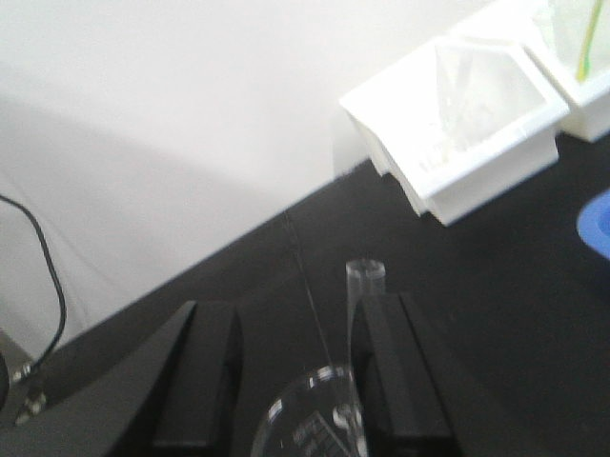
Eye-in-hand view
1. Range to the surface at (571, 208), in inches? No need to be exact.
16
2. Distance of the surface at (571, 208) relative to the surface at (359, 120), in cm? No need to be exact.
23
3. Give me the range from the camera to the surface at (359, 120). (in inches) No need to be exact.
21
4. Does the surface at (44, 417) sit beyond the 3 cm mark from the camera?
yes
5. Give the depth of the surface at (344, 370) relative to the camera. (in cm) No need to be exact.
26
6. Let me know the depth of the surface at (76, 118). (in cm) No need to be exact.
65
